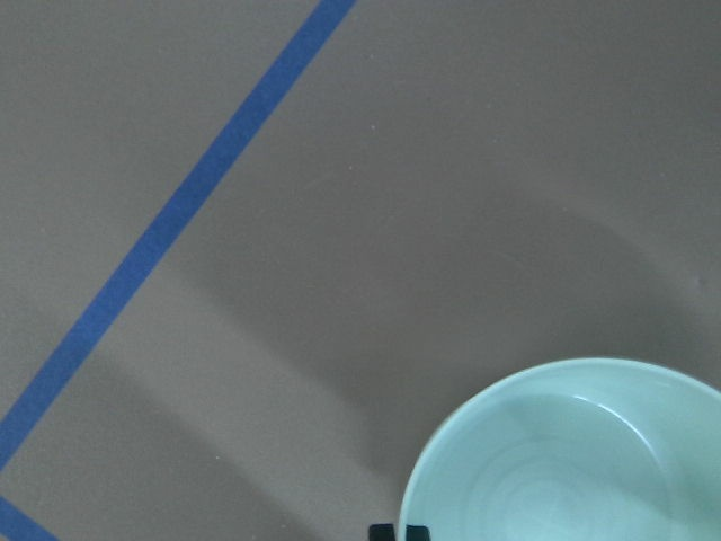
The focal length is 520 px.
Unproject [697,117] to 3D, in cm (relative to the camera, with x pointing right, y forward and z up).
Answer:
(11.6, 18.0, 5.4)

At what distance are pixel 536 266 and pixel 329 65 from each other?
0.322 feet

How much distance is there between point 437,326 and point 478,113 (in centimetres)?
7.4

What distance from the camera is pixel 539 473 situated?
0.565 feet

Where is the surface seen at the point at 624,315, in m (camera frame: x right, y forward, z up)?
(0.089, 0.177, -0.014)

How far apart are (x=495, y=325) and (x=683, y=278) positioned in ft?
0.217

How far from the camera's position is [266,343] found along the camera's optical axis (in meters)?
0.175

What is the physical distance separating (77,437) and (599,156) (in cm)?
20.0

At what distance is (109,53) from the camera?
0.178 m

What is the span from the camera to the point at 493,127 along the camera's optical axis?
179 millimetres

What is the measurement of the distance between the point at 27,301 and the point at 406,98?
145mm

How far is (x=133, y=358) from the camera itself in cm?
17.5

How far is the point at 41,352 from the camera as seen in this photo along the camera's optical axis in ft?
0.572

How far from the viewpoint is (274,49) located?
17.9 cm

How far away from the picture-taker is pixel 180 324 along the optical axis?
175 millimetres

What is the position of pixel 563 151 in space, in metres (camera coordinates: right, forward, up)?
(0.069, 0.179, 0.042)

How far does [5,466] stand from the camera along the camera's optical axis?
0.173 metres

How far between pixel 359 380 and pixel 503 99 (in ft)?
0.351
